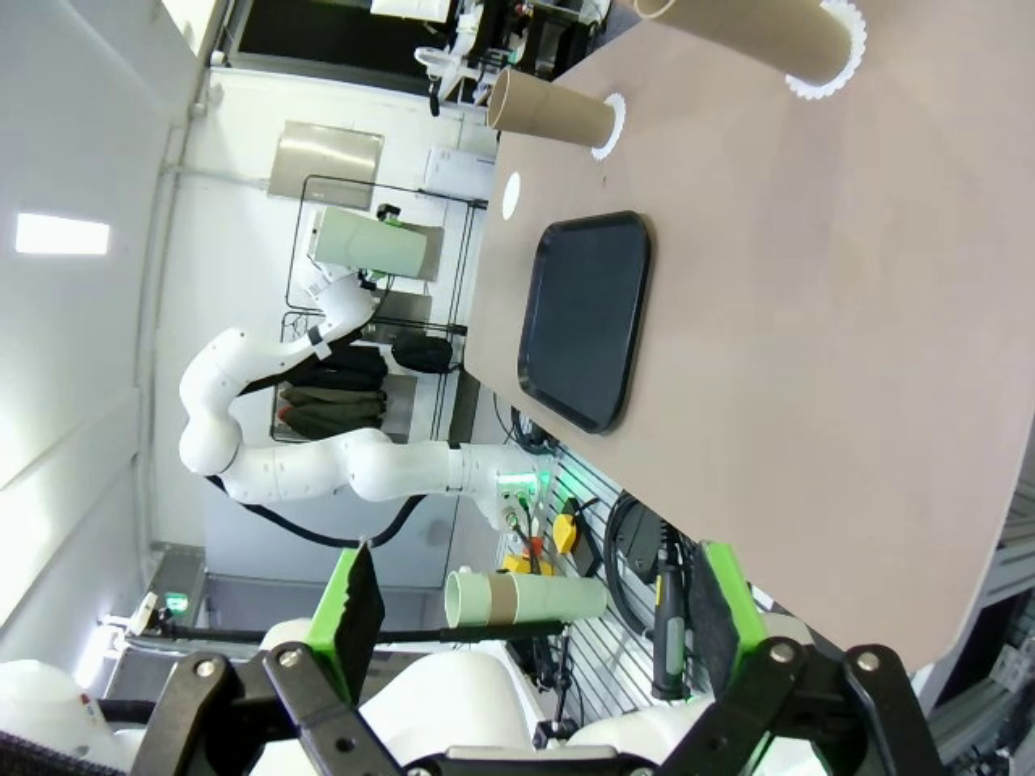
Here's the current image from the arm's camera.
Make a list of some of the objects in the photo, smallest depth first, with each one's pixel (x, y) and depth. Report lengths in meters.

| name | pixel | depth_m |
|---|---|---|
| brown cardboard tube | [801, 39] | 0.331 |
| brown cardboard tube | [519, 104] | 0.660 |
| black plastic tray | [587, 290] | 0.745 |
| brown cardboard tube | [503, 594] | 0.837 |
| white round disc | [511, 193] | 1.119 |

